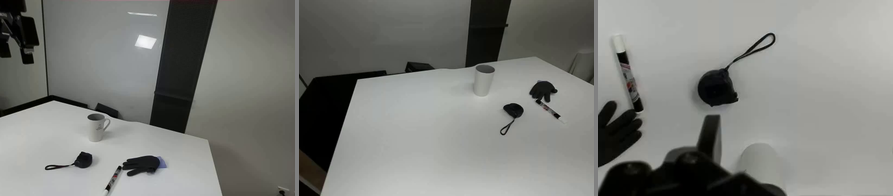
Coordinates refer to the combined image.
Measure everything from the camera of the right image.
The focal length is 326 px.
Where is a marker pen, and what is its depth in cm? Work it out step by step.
Position in the image: (629, 73)
Opposite edges: (615, 35), (639, 112)
Span in pixels = √((639 - 615)² + (112 - 35)²) = 81 px
Real span ≈ 14.5 cm
Distance from the camera = focal length · real span / span in pixels = 326 · 14.5 / 81 = 58.4 cm
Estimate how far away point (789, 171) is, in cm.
68.5
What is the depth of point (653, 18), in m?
0.54
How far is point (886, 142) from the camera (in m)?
0.66
